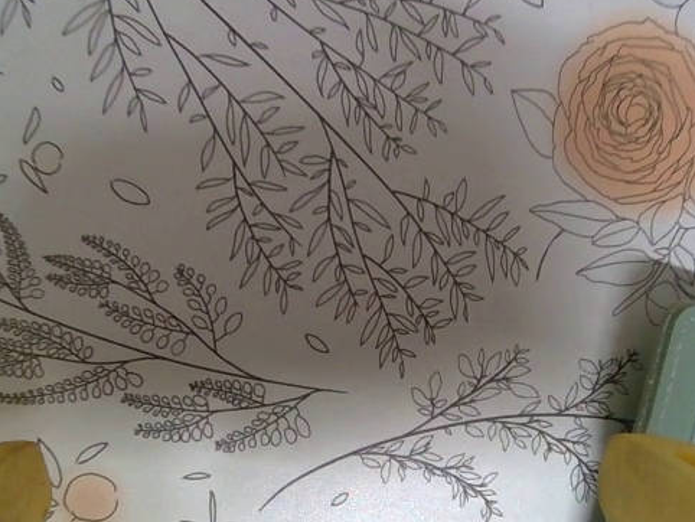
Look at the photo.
[request] Distance of the spot at pixel <410, 280> from the lens?
[reply] 4.6 inches
[request] depth of the spot at pixel <143, 45>
[reply] 4.1 inches
[request] Check: the spot at pixel <3, 82> nearer than 5.4 inches to camera? Write 1 for yes and 0 for no.
[reply] 1
[request] please estimate depth for the spot at pixel <502, 175>
[reply] 4.7 inches
[request] Distance from camera to the spot at pixel <64, 400>: does it exceed 7.6 inches? Write 1 for yes and 0 for no.
[reply] 0
[request] What depth would a depth sensor at the camera report for the spot at pixel <234, 496>?
[reply] 4.5 inches
[request] what is distance between the spot at pixel <143, 45> and the spot at pixel <410, 280>
[reply] 2.8 inches
